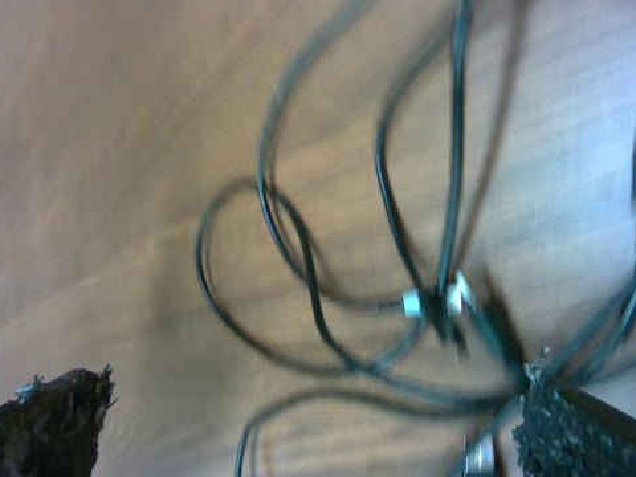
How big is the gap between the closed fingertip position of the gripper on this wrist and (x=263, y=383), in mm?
212

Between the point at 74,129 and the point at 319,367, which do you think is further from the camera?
the point at 74,129

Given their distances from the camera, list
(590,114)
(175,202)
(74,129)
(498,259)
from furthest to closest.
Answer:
(74,129) > (175,202) > (498,259) > (590,114)

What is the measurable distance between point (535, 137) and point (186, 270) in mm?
275

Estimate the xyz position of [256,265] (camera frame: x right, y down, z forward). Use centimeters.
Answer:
(-4.2, 1.9, 29.5)

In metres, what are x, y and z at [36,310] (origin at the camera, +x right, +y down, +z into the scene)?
(-0.411, 0.105, 0.625)

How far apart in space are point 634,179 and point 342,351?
0.531 feet

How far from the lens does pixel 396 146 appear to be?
0.220 meters

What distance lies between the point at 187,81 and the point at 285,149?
13.3 cm

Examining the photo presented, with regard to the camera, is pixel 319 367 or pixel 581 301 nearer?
pixel 581 301

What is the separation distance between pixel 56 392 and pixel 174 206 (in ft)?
0.983

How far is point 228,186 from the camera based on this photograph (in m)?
0.314

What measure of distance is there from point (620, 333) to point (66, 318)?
1.903 ft

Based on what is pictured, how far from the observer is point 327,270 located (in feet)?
0.827

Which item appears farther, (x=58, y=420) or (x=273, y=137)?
(x=273, y=137)

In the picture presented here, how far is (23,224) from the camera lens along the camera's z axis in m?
0.663

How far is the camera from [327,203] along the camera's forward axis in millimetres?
251

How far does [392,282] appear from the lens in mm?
223

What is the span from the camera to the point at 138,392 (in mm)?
416

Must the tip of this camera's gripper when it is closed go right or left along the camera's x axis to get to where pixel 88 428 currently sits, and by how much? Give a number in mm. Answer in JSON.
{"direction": "left", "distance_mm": 48}

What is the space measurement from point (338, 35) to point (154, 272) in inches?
10.28

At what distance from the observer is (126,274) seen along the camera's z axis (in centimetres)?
42.8

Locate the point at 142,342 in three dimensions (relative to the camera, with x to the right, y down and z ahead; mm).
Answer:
(-166, 99, 408)

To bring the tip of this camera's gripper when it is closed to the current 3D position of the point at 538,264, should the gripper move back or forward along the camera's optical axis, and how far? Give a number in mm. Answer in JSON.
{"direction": "forward", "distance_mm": 81}

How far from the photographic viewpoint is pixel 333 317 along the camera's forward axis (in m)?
0.251

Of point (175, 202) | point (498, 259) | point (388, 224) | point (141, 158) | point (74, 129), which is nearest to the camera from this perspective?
point (498, 259)

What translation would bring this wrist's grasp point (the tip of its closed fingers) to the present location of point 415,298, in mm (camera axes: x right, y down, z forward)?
(47, -5, 112)
